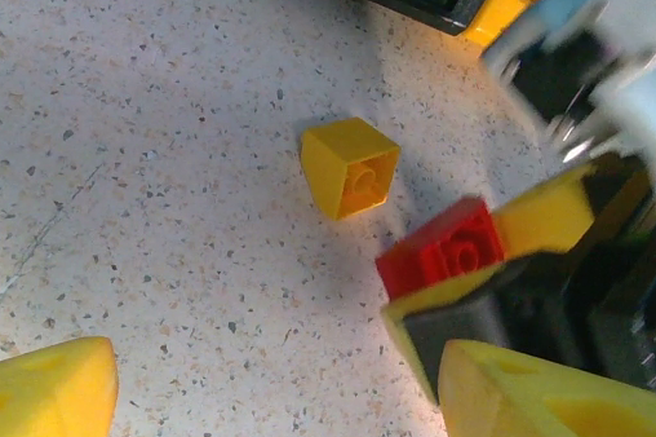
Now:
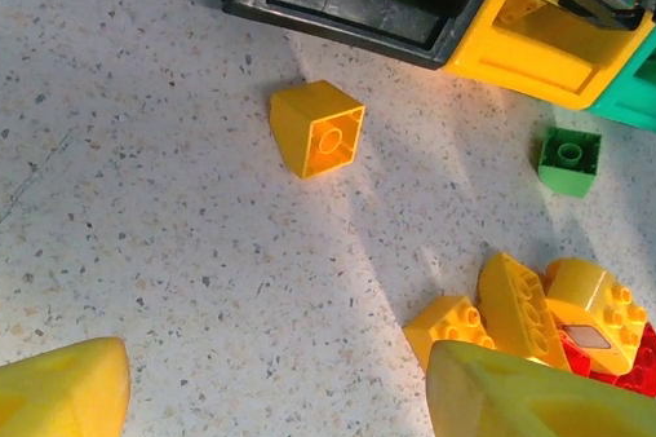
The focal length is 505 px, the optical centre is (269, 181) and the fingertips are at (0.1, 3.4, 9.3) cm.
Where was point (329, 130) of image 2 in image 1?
[363, 171]
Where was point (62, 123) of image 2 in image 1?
[89, 160]
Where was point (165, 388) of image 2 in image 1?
out of view
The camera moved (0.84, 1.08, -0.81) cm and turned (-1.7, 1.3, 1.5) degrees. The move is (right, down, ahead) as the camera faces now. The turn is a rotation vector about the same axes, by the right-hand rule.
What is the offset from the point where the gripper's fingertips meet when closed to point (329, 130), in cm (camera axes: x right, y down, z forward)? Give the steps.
Same point in image 1: (363, 171)
Lens distortion: small
Without the rotation = (363, 171) rotated by (1.7, -1.3, -1.5) degrees = (351, 154)
Shift in y = 154 - 130 = 24 px
Pixels from centre = 154 - 181 = -27 px
Depth = (focal length × move down - pixels from centre × move ahead) / shift = (505 × 1.08 - (-27) × (-0.81)) / 24 = (545.4 - 21.87) / 24 = 523.53 / 24 = 21.8 cm
Right of the camera = (x - centre x) × depth / focal length = (329 - 269) × 21.8 / 505 = 2.6 cm
Down from the camera = (y - centre y) × depth / focal length = (130 - 181) × 21.8 / 505 = -2.2 cm
From the fingertips = (right, down, depth) - fingertips = (2.6, -2.2, 21.8) - (0.1, 3.4, 9.3) = (2.5, -5.6, 12.5) cm
Would closing now pinch that exact spot? no
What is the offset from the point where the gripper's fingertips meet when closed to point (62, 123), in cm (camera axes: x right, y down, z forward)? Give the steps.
Same point in image 1: (89, 160)
Lens distortion: small
Without the rotation = (89, 160) rotated by (1.7, -1.3, -1.5) degrees = (75, 150)
Shift in y = 150 - 123 = 27 px
Pixels from centre = 150 - 181 = -31 px
Depth = (focal length × move down - pixels from centre × move ahead) / shift = (505 × 1.08 - (-31) × (-0.81)) / 27 = (545.4 - 25.11) / 27 = 520.29 / 27 = 19.3 cm
Right of the camera = (x - centre x) × depth / focal length = (62 - 269) × 19.3 / 505 = -7.9 cm
Down from the camera = (y - centre y) × depth / focal length = (123 - 181) × 19.3 / 505 = -2.2 cm
From the fingertips = (right, down, depth) - fingertips = (-7.9, -2.2, 19.3) - (0.1, 3.4, 9.3) = (-8.0, -5.6, 10.0) cm
Would closing now pinch that exact spot? no
